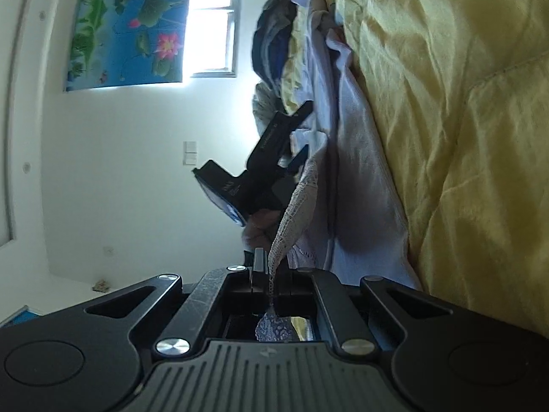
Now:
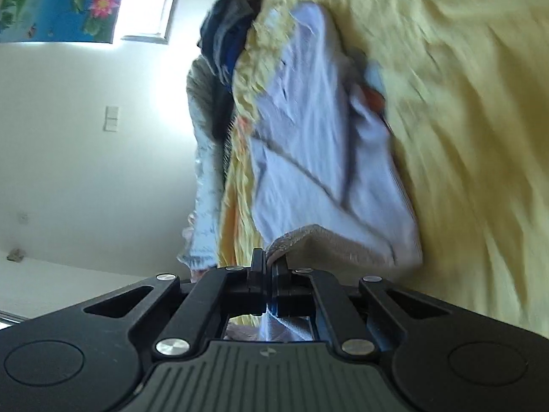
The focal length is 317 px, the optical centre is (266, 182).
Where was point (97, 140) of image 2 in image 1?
[178, 174]
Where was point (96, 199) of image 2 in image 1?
[180, 230]
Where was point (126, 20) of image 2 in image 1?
[192, 58]
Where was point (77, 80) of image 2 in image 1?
[153, 119]
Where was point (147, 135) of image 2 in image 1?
[227, 166]
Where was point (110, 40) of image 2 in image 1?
[180, 79]
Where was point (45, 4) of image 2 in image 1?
[112, 51]
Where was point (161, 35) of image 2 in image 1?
[228, 69]
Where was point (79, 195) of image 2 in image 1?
[164, 227]
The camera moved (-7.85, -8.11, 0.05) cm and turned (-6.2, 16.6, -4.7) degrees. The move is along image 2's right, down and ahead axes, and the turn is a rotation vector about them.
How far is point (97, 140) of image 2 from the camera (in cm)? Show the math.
In image 1: (178, 174)
Lens distortion: too large to triangulate
Depth by eye ~ 204.0 cm
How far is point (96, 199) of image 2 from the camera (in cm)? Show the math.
In image 1: (180, 230)
Lens distortion: too large to triangulate
Depth by eye ~ 212.8 cm
